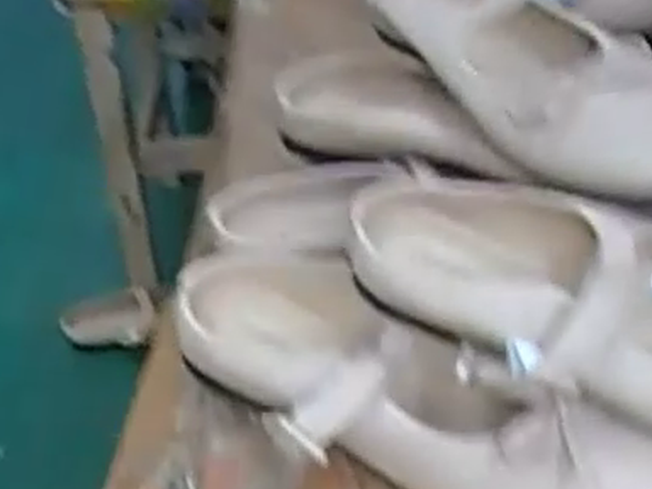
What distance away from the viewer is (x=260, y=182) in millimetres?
560

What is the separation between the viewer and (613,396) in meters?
0.40

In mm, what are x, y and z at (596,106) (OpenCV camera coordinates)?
(116, -59, 456)

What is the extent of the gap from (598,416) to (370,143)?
0.20 m

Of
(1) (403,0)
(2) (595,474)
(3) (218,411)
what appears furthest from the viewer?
(1) (403,0)

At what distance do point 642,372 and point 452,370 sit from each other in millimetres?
105

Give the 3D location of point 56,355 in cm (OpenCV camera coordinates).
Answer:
(-36.6, 15.3, 149.1)

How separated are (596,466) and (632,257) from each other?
3.50 inches

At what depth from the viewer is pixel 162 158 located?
1.41 m

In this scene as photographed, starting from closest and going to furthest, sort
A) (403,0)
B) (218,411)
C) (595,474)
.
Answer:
(595,474) → (218,411) → (403,0)

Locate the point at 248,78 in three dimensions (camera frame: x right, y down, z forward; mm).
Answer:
(-47, -102, 677)

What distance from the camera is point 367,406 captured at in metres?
0.43

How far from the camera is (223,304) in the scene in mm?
508

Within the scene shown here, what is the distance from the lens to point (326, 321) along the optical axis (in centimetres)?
49.4

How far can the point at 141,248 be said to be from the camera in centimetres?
148.7

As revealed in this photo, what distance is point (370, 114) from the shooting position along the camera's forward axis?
0.55m

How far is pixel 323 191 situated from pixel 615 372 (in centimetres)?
21.4

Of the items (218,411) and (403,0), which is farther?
(403,0)

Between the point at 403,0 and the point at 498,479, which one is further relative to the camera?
the point at 403,0

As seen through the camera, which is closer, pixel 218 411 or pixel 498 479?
pixel 498 479

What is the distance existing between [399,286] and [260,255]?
0.10 metres

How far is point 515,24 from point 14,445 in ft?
3.51

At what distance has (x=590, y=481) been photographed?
397mm
